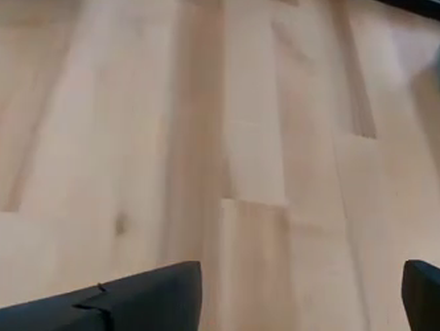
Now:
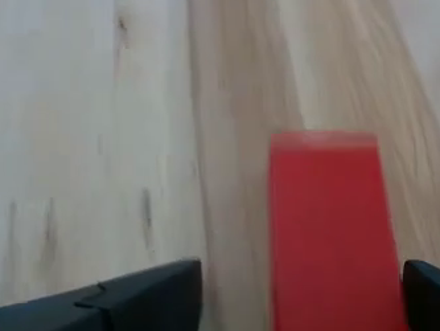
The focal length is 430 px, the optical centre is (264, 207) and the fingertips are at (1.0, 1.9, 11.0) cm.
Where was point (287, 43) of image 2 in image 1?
[220, 258]
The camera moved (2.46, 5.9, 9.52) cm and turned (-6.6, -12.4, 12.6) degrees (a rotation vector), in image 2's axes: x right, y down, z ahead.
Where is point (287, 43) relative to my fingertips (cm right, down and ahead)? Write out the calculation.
In image 1: (220, 258)
Lens distortion: small
Without the rotation = (220, 258) rotated by (6.6, 12.4, -12.6) degrees = (319, 207)
Parallax in y = 207 - 43 = 164 px
Pixels from centre = 207 - 207 = 0 px
Depth = (focal length × move down - pixels from centre × move ahead) / parallax = (430 × 5.9 - 0 × 9.52) / 164 = (2537 - 0) / 164 = 2537 / 164 = 15.5 cm
Right of the camera = (x - centre x) × depth / focal length = (287 - 264) × 15.5 / 430 = 0.8 cm
Down from the camera = (y - centre y) × depth / focal length = (43 - 207) × 15.5 / 430 = -5.9 cm
From the fingertips = (right, down, depth) - fingertips = (0.8, -5.9, 15.5) - (1.0, 1.9, 11.0) = (-0.2, -7.8, 4.5) cm
If I closed now, would that point be between the fingertips? no
